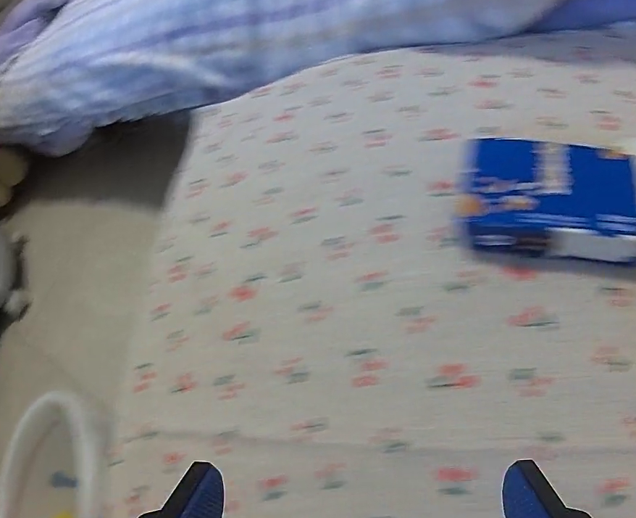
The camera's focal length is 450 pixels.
How far is the spot at pixel (x=172, y=181) from where the picture was taken (cm)?
96.3
Looking at this photo, is the spot at pixel (x=267, y=284) farther from the camera than the spot at pixel (x=403, y=307)?
Yes.
Report the point-to-point distance between the spot at pixel (x=172, y=181) and the spot at pixel (x=267, y=284). I need it in cm.
79.0
quick check: the spot at pixel (x=116, y=72) or the spot at pixel (x=388, y=498) closer to cam?
spot at pixel (x=388, y=498)
How long would a straight line from the spot at pixel (x=623, y=278) to the spot at pixel (x=116, y=72) be (cm)?
71.1
What's the distance between the spot at pixel (x=424, y=342) and the spot at pixel (x=388, y=498) (cm)?
7.4
